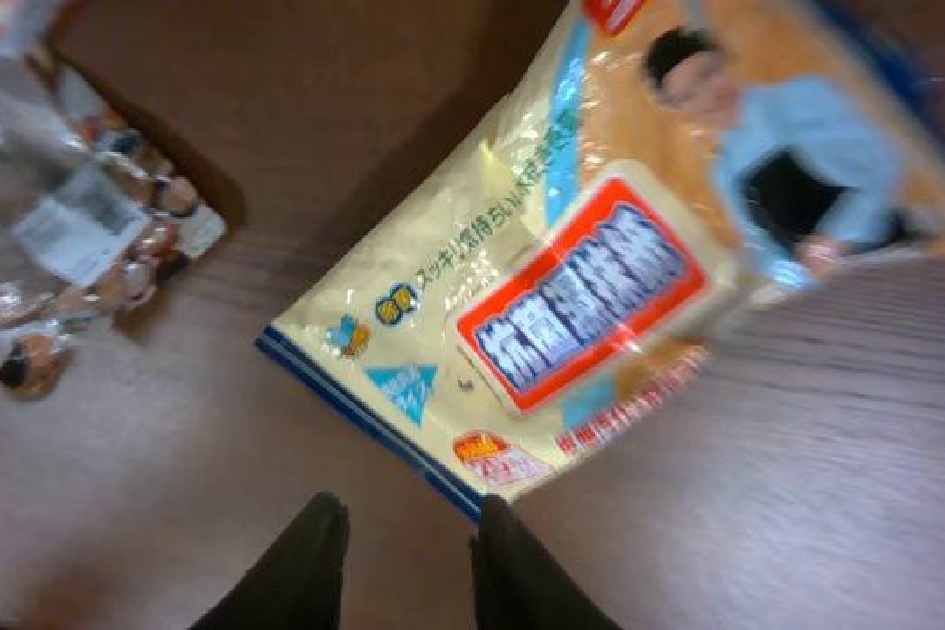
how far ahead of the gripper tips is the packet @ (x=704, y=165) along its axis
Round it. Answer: around 8 centimeters
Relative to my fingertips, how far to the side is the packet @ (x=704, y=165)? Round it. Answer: right: 8 centimeters
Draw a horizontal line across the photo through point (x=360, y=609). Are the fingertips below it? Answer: no
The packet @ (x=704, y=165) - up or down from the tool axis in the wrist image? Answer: up
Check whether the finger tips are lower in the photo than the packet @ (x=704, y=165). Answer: yes
